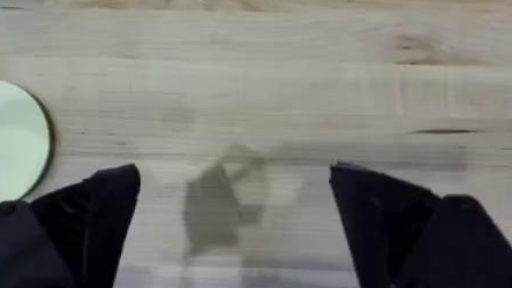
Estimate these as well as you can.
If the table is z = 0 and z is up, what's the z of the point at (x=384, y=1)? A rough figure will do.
0 centimetres.
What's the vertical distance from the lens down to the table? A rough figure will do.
37 centimetres.
